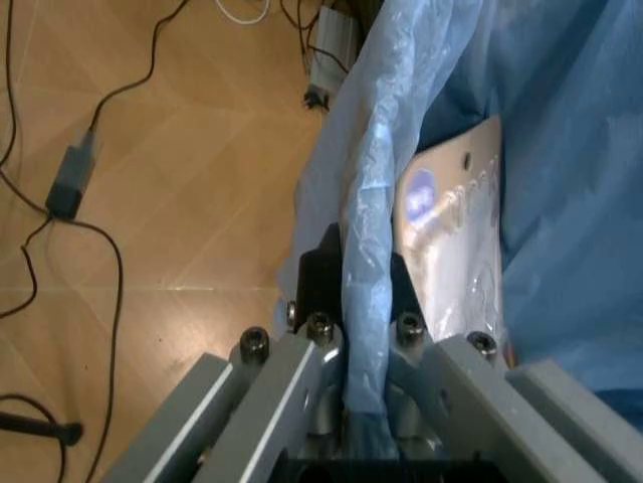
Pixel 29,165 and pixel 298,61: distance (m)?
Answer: ~0.740 m
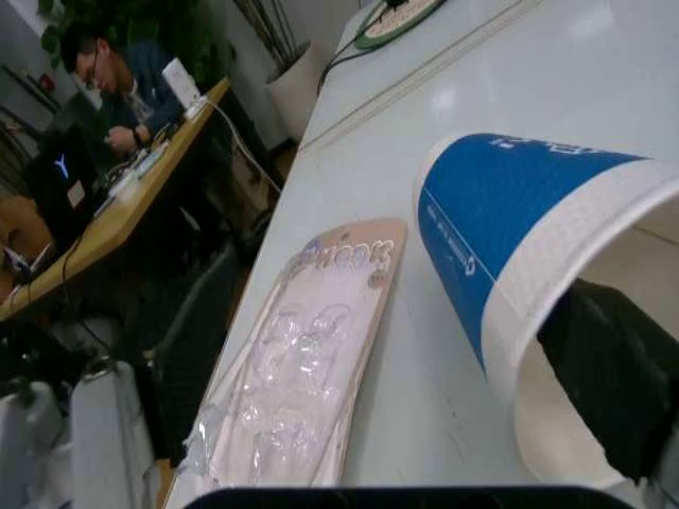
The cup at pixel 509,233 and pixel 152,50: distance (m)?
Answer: ~2.028 m
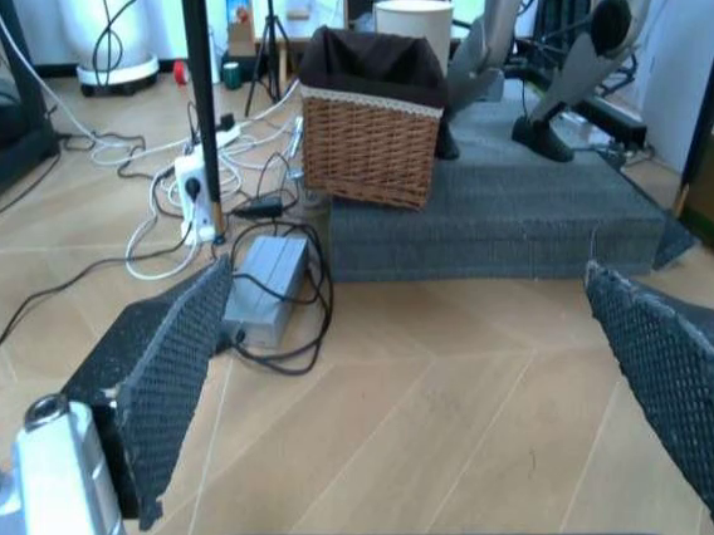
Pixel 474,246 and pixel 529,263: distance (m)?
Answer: ~0.138 m
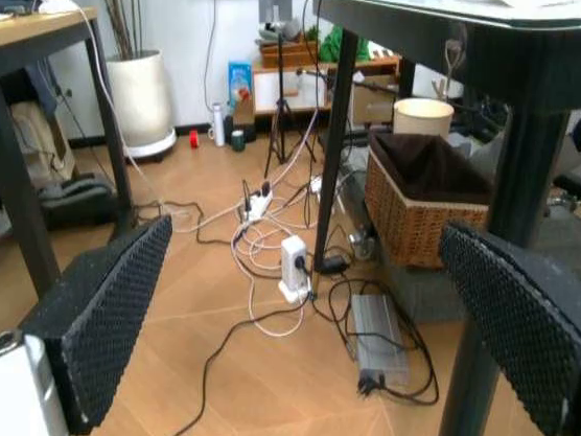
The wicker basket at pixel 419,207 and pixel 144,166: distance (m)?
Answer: ~1.759 m
